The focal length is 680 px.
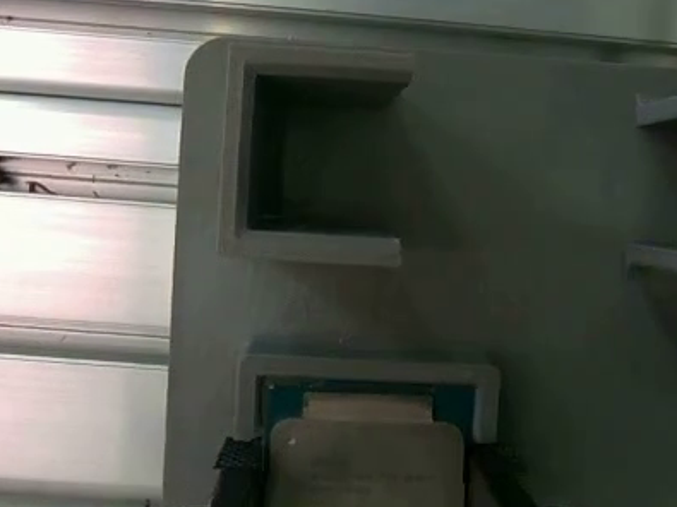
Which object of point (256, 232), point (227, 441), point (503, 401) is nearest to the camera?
point (256, 232)

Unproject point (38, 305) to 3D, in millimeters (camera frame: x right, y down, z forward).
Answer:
(-73, 13, 165)

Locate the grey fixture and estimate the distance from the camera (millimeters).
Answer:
(549, 230), 162 millimeters

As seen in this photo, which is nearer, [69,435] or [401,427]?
[401,427]

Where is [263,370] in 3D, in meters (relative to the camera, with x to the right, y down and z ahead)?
(-0.016, 0.025, 0.149)

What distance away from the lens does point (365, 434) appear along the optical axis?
0.474ft

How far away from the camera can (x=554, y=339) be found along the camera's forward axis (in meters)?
0.165

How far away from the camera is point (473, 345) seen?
16.4 cm

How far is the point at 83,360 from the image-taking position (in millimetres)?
166

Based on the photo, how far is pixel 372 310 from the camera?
6.38 inches

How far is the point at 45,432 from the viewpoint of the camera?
0.168 m

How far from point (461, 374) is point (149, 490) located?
8.3 centimetres

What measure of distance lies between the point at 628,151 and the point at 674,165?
0.012 m

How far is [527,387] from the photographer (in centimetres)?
16.6

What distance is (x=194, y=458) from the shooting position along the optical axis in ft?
0.535

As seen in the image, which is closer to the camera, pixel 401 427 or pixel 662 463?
pixel 401 427

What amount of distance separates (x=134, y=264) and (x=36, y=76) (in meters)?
0.051

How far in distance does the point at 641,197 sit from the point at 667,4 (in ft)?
0.161
